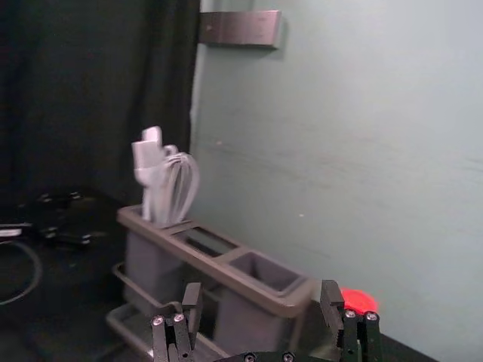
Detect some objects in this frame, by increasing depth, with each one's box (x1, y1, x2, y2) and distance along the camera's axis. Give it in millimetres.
- gray plastic utensil holder: [214, 252, 306, 354]; 272 mm
- gray plastic utensil holder: [124, 232, 183, 317]; 343 mm
- white cable: [132, 127, 199, 228]; 349 mm
- white cable: [0, 241, 42, 306]; 442 mm

